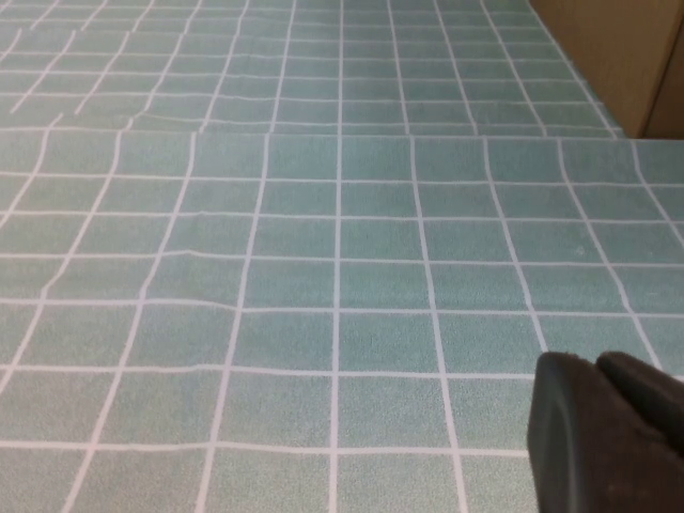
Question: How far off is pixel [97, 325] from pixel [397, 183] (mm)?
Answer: 201 mm

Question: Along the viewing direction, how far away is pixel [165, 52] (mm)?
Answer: 572 mm

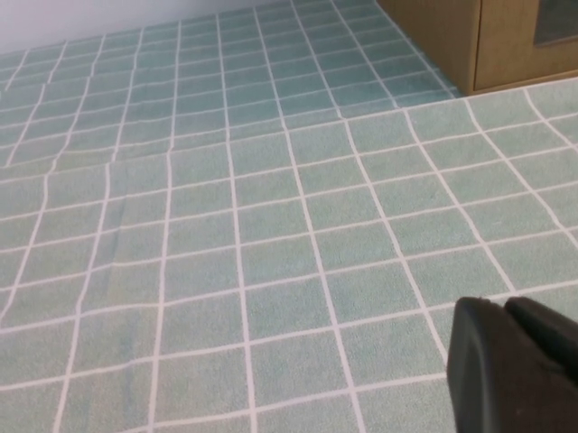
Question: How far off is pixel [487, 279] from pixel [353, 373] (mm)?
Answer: 98 mm

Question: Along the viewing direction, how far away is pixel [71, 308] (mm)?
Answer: 332 mm

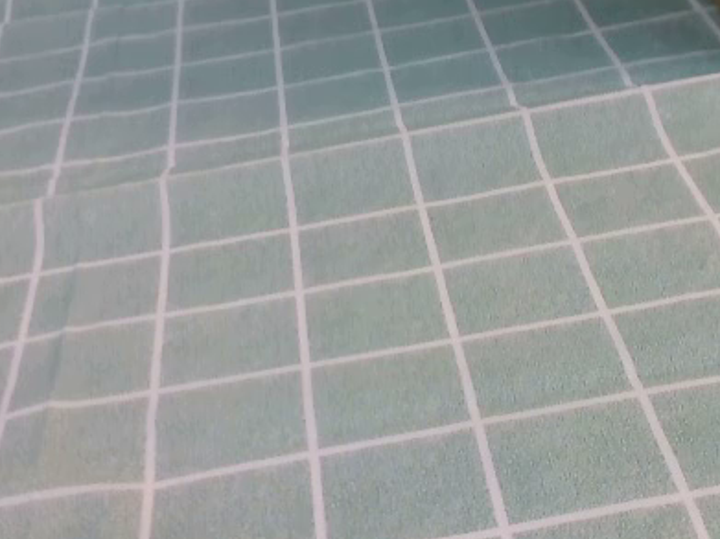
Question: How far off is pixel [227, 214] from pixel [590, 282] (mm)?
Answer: 146 mm

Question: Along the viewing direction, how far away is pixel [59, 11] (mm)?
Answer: 626 mm

